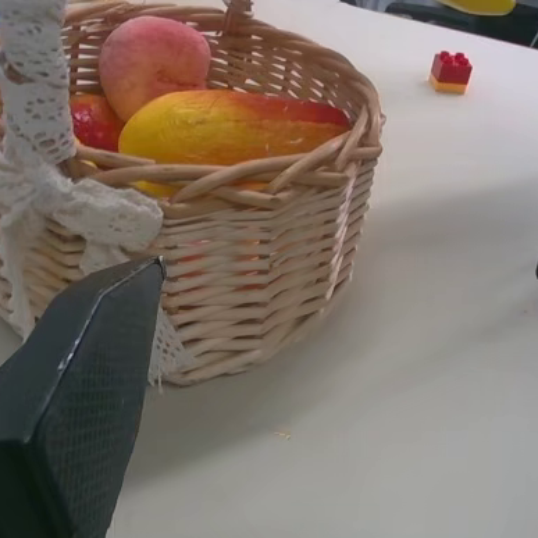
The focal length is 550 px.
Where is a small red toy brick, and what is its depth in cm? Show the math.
Location: (449, 77)
Edge pixels: (447, 92), (454, 54)
Apparent size = sqrt((454 - 447)^2 + (92 - 54)^2) = 39 px
Actual size: about 3.8 cm
Distance = focal length * actual size / apparent size = 550 * 3.8 / 39 = 53.6 cm
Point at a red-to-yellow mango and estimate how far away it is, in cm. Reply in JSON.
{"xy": [209, 127], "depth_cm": 24.4}
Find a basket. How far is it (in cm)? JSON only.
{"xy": [257, 257], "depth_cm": 19.7}
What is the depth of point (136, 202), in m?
0.170
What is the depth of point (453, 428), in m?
0.232
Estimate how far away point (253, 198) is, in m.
0.180
